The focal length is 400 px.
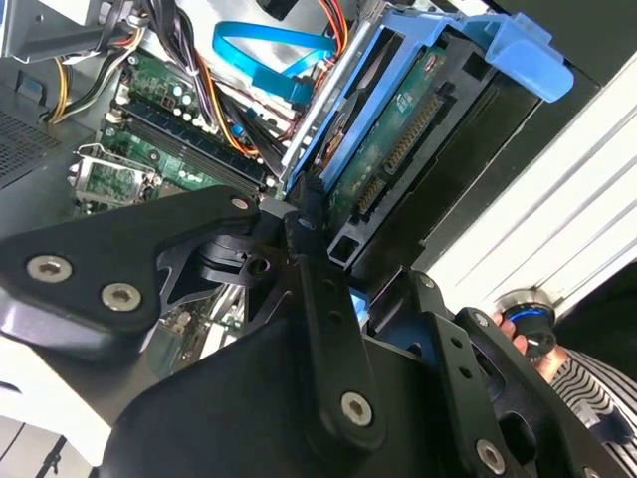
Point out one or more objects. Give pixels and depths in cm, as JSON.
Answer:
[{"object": "disk", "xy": [389, 149], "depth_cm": 11.3}]

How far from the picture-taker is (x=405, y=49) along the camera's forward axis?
12.7 centimetres

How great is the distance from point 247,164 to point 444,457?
315 millimetres

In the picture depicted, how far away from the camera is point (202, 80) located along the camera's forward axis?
27.9cm

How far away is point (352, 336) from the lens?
78 mm

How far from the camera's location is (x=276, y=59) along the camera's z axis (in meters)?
0.339

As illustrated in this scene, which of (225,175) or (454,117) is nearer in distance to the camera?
(454,117)

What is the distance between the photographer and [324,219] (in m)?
0.136

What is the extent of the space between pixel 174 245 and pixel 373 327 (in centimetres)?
6.7

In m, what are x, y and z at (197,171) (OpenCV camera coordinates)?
(-0.114, -0.063, 0.378)

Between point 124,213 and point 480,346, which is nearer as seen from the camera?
point 124,213

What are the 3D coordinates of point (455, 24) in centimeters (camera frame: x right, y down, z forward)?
(3.8, -5.8, 10.6)

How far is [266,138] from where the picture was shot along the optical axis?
11.79 inches

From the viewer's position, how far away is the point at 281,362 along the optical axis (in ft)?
0.241

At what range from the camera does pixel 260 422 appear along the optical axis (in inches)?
2.43

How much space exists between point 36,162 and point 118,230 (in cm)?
29.2

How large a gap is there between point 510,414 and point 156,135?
0.328 metres
